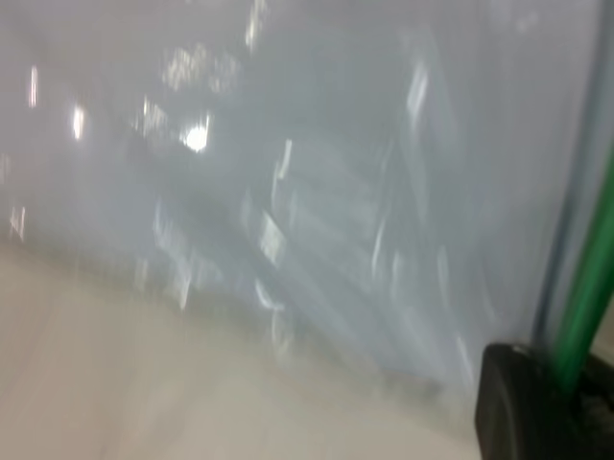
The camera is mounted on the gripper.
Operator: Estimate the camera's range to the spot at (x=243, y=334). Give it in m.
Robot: 0.170 meters
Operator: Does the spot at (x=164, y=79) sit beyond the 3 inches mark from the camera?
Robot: yes
